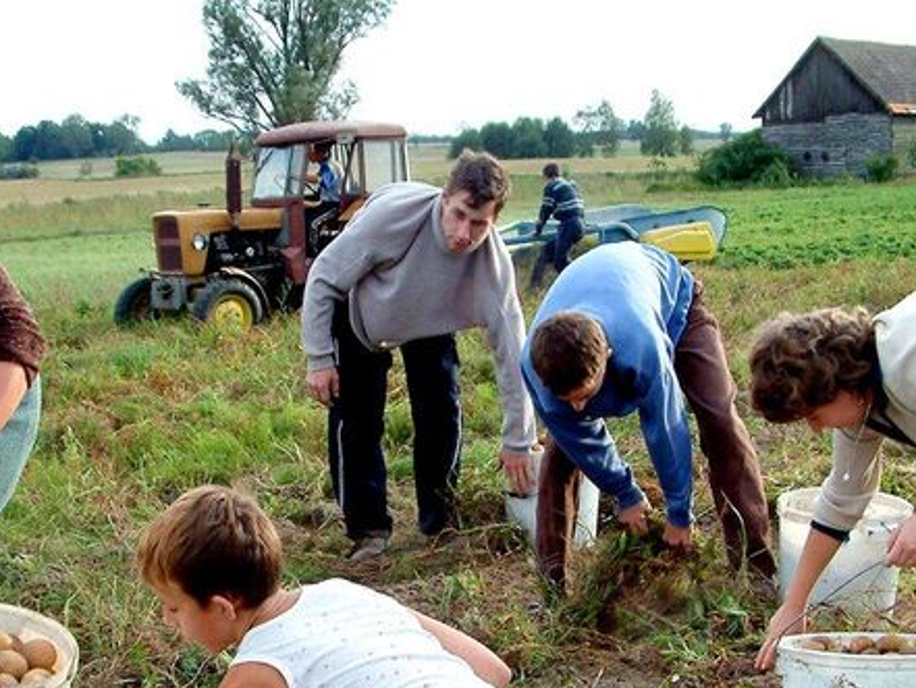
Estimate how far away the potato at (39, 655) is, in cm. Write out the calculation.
Edges: (21, 653), (58, 653)
True size ≈ 7.3 cm
Apparent size = 58 − 21 = 37 px
Focal length ≈ 1500 px
Depth = focal length × true size ÷ apparent size = 1500 × 7.3 ÷ 37 = 295.9 cm
